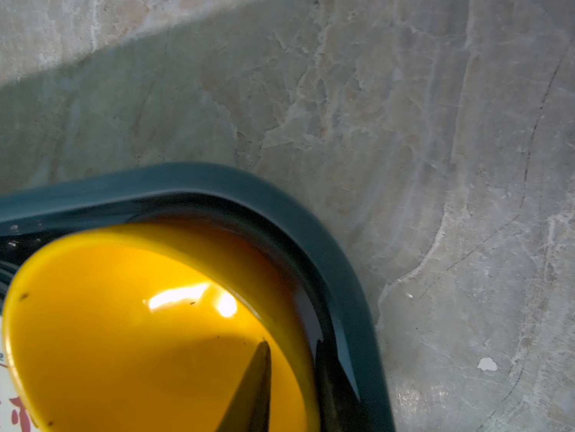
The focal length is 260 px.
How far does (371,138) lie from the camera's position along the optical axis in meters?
0.126

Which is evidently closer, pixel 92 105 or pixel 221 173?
pixel 221 173

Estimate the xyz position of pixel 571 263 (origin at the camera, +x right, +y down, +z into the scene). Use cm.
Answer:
(13.1, 2.0, 11.6)

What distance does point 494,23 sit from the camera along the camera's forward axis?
10.9 cm

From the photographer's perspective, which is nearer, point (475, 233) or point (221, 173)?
point (221, 173)

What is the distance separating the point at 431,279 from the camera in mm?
130

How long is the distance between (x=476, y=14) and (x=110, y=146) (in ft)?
0.659

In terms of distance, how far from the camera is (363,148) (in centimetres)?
12.8

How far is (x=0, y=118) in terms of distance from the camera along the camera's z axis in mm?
170

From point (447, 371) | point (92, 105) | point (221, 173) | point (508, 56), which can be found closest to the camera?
point (221, 173)

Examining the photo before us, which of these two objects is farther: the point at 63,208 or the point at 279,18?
the point at 279,18

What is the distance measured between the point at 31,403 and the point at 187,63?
15.3 centimetres

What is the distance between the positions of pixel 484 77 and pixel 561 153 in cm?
4.6

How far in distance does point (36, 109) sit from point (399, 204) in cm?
22.4

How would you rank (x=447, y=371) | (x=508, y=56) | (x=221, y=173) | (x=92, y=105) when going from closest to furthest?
(x=221, y=173) → (x=508, y=56) → (x=447, y=371) → (x=92, y=105)

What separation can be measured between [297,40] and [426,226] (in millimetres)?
108

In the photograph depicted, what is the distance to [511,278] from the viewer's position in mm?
122

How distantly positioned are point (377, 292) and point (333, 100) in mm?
95

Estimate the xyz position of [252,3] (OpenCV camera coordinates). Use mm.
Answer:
(-18, -101, 128)

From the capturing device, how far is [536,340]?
0.406 feet

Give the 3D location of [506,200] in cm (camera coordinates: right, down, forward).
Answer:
(10.2, -0.7, 11.8)

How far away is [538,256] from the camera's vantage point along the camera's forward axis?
118 millimetres

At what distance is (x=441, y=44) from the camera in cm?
11.4
